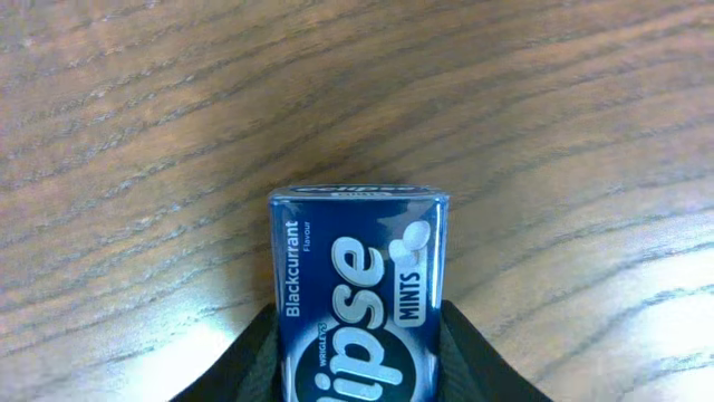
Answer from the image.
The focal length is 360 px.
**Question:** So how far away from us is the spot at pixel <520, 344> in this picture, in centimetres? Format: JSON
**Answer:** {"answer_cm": 10.7}

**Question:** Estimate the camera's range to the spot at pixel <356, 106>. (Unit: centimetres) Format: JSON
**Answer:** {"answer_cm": 9.6}

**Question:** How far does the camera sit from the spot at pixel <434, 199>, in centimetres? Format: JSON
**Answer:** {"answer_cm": 7.3}

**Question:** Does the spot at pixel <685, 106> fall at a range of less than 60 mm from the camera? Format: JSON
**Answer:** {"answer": false}

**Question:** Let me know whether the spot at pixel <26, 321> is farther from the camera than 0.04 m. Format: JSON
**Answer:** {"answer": true}

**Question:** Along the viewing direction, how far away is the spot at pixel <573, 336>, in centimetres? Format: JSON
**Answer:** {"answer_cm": 10.8}

